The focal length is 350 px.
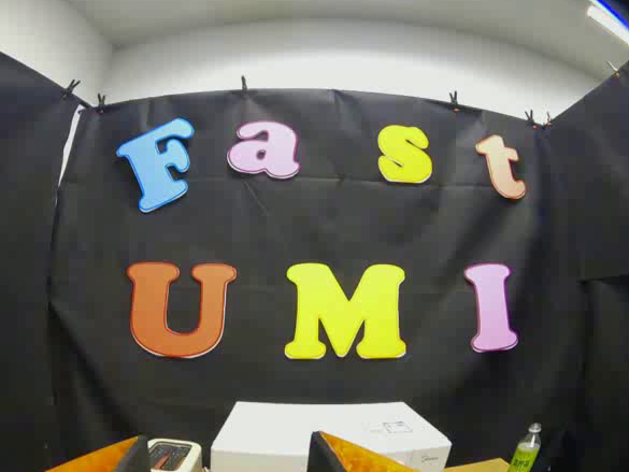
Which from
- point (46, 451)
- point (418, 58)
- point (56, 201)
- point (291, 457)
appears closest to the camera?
point (291, 457)

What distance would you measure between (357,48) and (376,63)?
129 millimetres

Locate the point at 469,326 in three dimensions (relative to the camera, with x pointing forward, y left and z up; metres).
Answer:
(0.892, -0.459, -0.267)

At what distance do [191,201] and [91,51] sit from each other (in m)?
1.29

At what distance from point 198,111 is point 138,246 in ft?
1.82

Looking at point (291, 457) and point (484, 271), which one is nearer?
point (291, 457)

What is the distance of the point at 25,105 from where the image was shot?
689mm

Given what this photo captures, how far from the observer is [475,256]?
97.2cm

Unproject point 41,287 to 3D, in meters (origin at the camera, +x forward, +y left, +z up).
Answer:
(0.705, 0.732, -0.133)

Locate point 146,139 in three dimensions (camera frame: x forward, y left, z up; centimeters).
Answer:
(98.1, 51.6, 37.8)

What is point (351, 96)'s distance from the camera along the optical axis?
1.14 metres

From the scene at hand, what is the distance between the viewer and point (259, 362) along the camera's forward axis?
832 millimetres

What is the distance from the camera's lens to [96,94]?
3.778ft

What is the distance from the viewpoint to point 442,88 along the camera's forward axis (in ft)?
4.12

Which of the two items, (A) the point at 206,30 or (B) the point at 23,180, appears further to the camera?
(A) the point at 206,30

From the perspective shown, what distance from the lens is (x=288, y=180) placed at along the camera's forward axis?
101.0cm

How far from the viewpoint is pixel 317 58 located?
4.003 ft

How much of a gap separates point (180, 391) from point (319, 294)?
1.597 ft

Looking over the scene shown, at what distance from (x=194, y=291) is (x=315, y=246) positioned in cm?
36.2

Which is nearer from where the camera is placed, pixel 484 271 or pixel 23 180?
pixel 23 180

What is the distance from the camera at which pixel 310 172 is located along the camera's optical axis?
3.357 feet

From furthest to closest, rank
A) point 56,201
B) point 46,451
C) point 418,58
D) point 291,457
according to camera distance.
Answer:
point 418,58
point 56,201
point 46,451
point 291,457

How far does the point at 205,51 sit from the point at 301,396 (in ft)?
4.88
